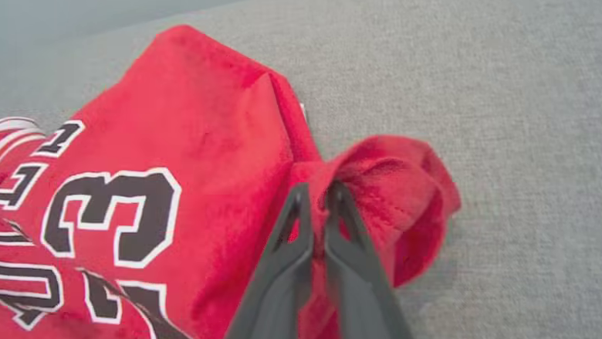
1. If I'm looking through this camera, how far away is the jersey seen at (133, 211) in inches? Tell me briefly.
Around 6.5 inches.
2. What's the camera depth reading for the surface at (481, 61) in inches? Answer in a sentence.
The surface at (481, 61) sits about 8.6 inches away.
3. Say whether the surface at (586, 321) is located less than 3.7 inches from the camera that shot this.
no
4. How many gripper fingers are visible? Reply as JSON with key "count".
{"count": 2}
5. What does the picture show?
A dark gripper is at a bunched-up part of a red garment with black and white lettering, which lies on a grey surface.
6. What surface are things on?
A grey, fabric-like surface
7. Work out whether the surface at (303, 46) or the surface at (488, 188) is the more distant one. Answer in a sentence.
The surface at (303, 46) is further away.
